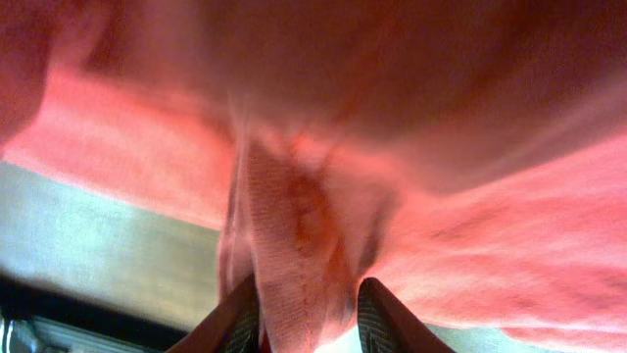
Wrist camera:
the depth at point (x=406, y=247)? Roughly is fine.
0.12m.

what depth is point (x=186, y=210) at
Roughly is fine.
0.13m.

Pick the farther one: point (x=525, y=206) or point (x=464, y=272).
Point (x=464, y=272).

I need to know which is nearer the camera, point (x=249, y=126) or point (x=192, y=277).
Point (x=249, y=126).

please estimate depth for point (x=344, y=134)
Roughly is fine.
0.10m.

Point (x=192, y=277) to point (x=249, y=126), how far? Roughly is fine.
0.12m.

